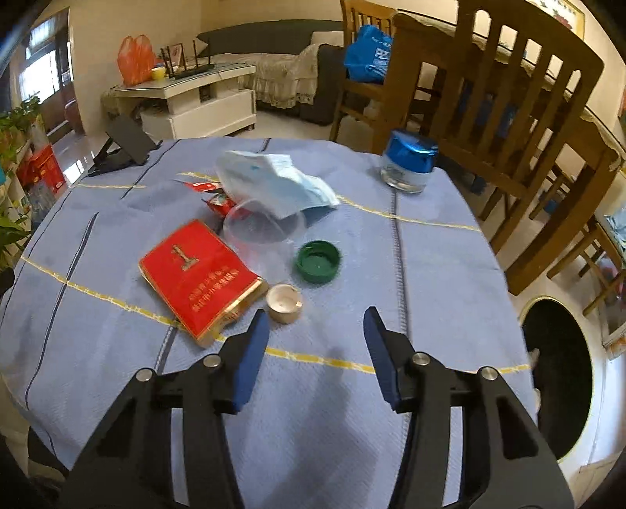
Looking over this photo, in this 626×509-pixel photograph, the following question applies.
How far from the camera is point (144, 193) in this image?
0.718 feet

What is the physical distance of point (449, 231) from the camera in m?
0.231

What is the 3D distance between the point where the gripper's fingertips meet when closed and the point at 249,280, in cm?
5.3

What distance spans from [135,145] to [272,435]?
415 mm

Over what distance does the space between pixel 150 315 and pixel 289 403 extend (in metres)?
0.118

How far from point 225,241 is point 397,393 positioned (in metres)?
0.174

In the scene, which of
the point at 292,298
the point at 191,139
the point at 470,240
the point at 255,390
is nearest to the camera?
the point at 255,390

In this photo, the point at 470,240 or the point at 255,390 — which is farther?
the point at 470,240

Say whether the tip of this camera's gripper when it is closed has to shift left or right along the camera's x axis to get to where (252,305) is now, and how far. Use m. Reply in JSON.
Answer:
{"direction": "left", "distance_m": 0.045}

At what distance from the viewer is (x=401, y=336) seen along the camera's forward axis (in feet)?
0.297

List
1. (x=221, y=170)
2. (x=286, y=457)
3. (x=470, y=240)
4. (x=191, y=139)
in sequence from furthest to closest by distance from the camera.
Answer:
(x=191, y=139), (x=470, y=240), (x=221, y=170), (x=286, y=457)

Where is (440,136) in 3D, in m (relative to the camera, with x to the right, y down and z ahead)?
(0.363, -0.338, 0.577)

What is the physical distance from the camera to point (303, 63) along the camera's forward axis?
1.184m

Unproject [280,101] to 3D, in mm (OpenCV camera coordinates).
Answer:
(-251, -1058, 1437)

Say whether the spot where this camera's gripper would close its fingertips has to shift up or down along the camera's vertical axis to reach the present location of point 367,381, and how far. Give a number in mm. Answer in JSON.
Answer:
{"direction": "down", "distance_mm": 45}

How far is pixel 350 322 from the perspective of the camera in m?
0.160

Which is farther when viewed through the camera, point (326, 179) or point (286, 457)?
point (326, 179)

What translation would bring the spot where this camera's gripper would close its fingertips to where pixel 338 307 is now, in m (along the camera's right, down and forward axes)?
(0.014, 0.002, 0.037)

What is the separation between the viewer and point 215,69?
3.174 ft

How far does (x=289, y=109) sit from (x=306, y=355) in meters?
1.719

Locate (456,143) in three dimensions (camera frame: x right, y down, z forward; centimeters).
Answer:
(40.2, -31.2, 55.6)

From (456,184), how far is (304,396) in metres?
1.440

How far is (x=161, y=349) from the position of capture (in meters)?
0.130

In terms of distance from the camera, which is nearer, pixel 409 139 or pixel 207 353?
pixel 207 353

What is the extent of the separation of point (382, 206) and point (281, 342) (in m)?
0.171

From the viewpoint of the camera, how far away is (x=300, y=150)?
0.914ft

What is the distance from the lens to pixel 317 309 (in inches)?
6.40
